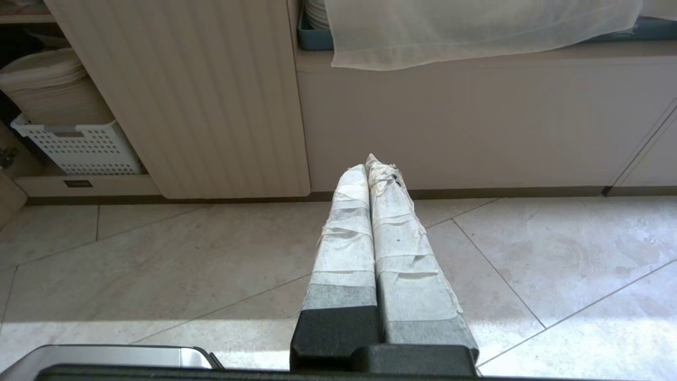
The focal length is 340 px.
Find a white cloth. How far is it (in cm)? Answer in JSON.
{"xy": [393, 35], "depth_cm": 63.6}
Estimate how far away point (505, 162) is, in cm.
84.2
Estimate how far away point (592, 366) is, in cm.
66.0
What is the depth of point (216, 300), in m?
0.775
